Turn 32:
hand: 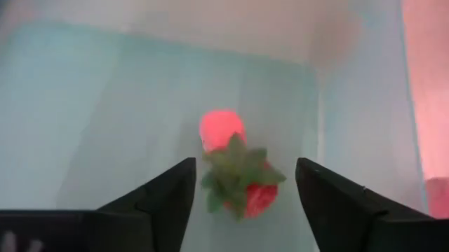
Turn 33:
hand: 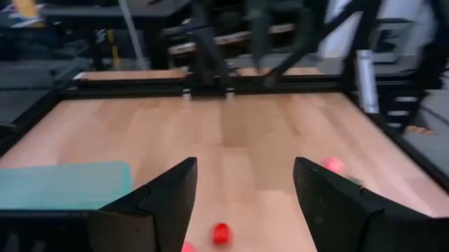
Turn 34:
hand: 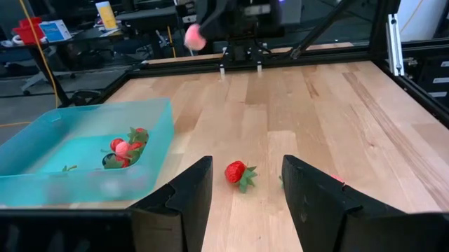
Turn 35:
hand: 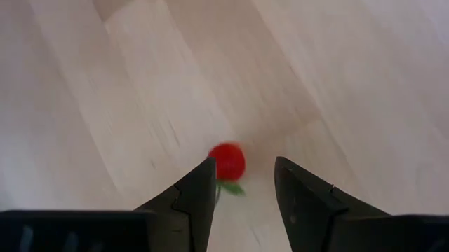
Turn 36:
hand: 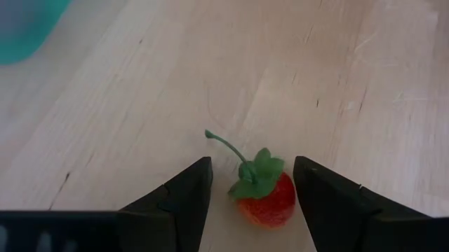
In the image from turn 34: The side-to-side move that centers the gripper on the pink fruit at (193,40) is six centimetres left.
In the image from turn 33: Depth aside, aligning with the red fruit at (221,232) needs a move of two centimetres left and fifteen centimetres down.
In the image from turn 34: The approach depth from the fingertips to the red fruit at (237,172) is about seventeen centimetres.
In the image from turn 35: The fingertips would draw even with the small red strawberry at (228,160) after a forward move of two centimetres.
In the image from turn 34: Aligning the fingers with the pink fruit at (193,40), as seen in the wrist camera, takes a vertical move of six centimetres up.
